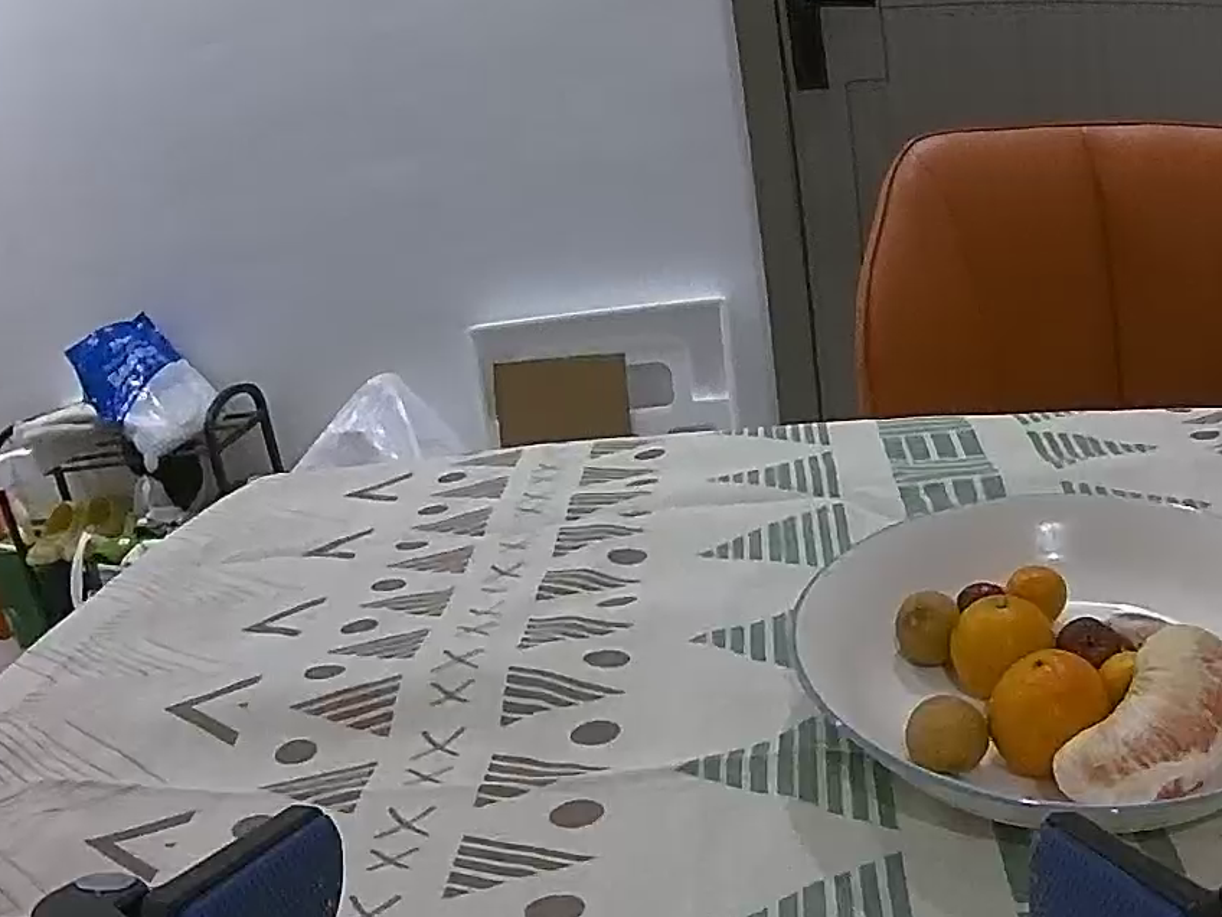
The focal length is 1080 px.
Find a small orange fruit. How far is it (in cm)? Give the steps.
Position in the image: (1052, 698)
Opposite edges: (1001, 755), (1085, 660)
Span in pixels = √((1085 - 1001)² + (755 - 660)²) = 127 px
Actual span ≈ 4.1 cm
Distance = focal length × actual span / span in pixels = 1080 × 4.1 / 127 = 34.9 cm
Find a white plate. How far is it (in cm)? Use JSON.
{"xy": [1124, 554], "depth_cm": 42.0}
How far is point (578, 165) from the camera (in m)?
1.753
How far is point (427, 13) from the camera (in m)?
1.659
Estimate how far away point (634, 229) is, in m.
1.791
